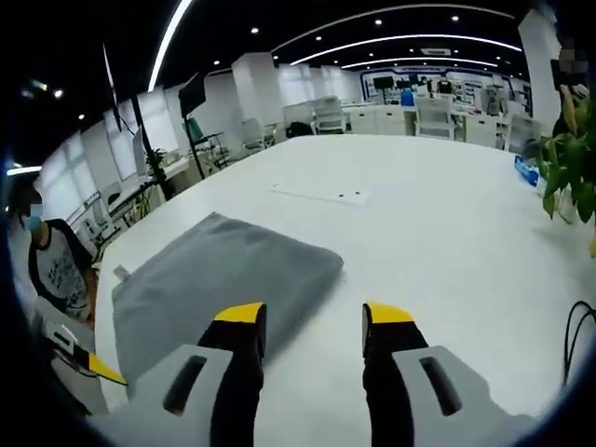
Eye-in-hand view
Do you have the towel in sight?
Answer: Yes
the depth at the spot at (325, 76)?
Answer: 550.5 centimetres
